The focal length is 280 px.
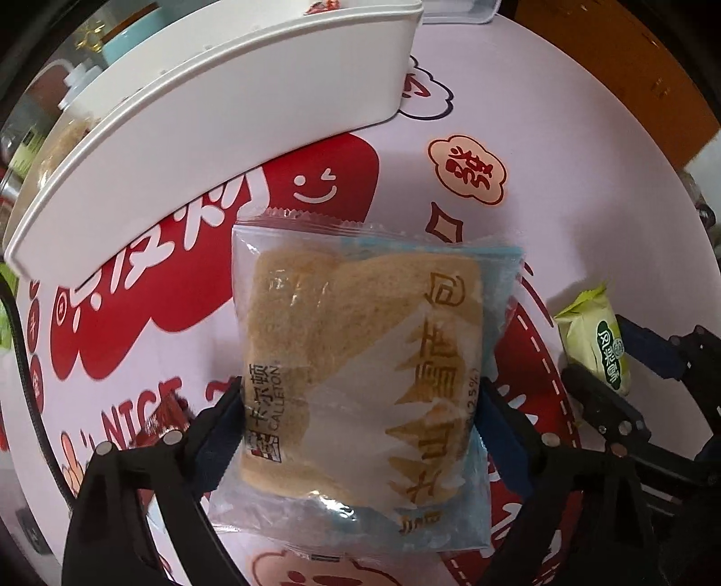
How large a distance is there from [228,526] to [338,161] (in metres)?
0.211

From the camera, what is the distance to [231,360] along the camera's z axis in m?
0.126

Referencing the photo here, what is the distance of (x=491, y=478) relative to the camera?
0.106m

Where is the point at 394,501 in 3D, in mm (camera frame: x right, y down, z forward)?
(14, 74, 84)

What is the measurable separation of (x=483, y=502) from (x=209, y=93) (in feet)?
0.754

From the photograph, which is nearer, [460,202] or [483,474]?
[483,474]

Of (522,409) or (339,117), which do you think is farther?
(339,117)

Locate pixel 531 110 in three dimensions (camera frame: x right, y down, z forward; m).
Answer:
(0.154, -0.172, 0.163)

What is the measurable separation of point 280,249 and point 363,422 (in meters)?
0.074

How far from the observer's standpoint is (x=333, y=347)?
0.095 m

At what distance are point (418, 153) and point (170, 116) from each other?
14.1cm

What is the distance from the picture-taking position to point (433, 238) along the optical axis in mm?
136

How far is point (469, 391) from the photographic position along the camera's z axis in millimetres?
94

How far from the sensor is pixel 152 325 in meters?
0.132

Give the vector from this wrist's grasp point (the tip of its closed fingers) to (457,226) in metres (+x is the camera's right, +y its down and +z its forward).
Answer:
(0.053, -0.076, 0.007)

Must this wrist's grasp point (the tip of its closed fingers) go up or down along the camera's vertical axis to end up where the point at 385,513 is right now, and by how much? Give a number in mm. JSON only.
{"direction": "down", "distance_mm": 45}

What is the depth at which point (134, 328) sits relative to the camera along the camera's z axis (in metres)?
0.132

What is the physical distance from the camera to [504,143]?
0.152m

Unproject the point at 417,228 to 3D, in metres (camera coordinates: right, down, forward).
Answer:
(0.030, -0.040, 0.138)

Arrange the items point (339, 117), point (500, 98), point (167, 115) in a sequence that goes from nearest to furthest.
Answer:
point (167, 115)
point (339, 117)
point (500, 98)

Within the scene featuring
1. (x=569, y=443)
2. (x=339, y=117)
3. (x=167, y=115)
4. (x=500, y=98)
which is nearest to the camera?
(x=167, y=115)

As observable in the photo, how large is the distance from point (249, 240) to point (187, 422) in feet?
0.328

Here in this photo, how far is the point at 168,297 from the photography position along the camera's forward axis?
0.136 meters

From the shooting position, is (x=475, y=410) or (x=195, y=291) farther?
(x=195, y=291)

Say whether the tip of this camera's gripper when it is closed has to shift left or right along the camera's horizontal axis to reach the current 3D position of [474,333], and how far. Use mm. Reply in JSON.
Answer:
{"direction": "right", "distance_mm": 45}

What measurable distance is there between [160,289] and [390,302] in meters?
0.137

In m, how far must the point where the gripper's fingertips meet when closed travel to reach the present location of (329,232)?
0.072
